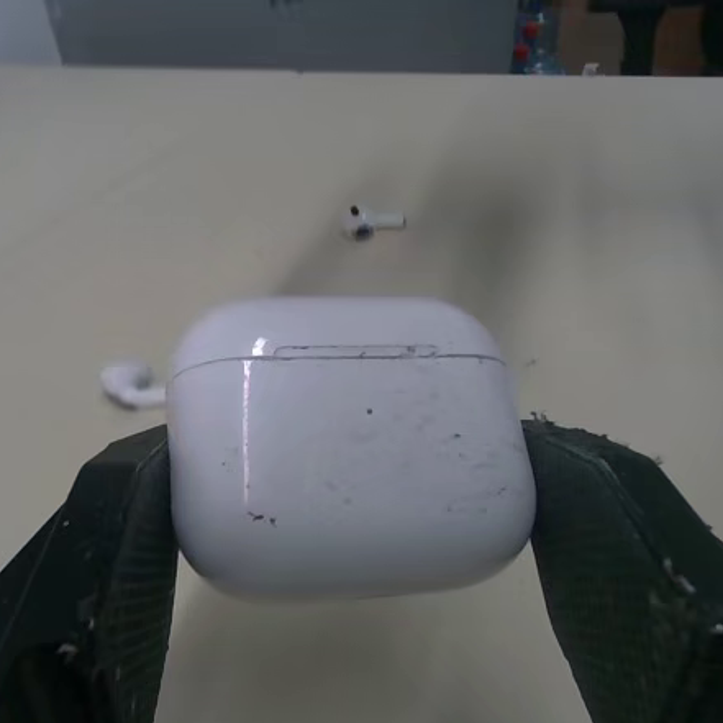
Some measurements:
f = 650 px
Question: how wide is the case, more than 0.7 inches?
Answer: yes

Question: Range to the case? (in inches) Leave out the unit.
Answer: 3.2

